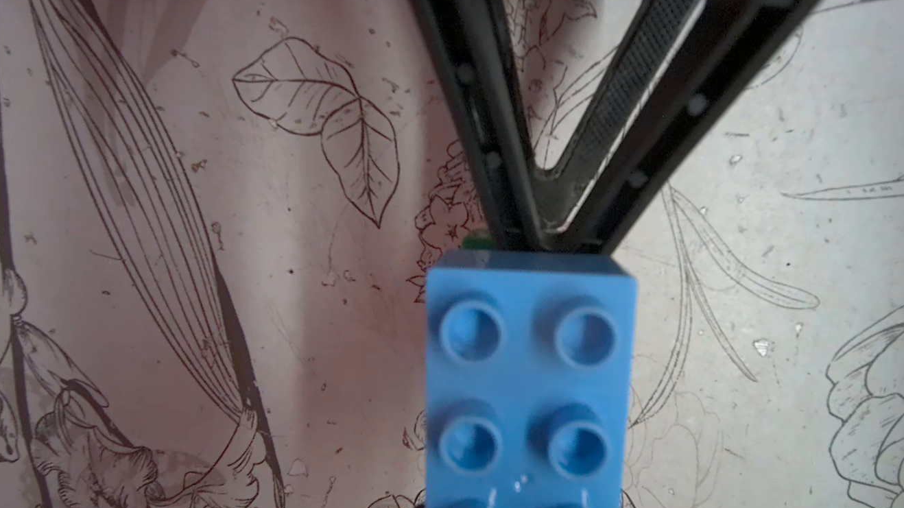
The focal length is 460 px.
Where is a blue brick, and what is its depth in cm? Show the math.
Position in the image: (529, 461)
Edges: (426, 458), (624, 465)
Apparent span = sqrt((624 - 426)^2 + (465 - 458)^2) = 198 px
Actual span: about 3.3 cm
Distance from the camera = focal length * actual span / apparent span = 460 * 3.3 / 198 = 7.7 cm
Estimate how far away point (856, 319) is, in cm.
16.9
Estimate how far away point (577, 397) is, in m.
0.07
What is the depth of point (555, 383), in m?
0.07
